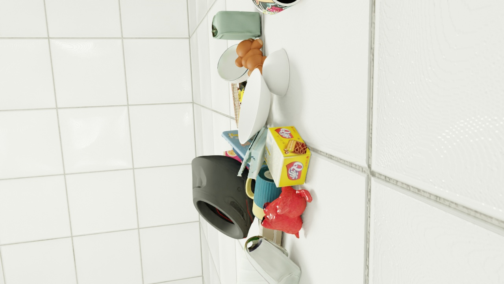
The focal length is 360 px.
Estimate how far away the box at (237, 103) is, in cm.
117.4
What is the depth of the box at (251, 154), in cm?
84.5
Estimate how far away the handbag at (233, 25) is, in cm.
98.2
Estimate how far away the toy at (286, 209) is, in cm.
75.4
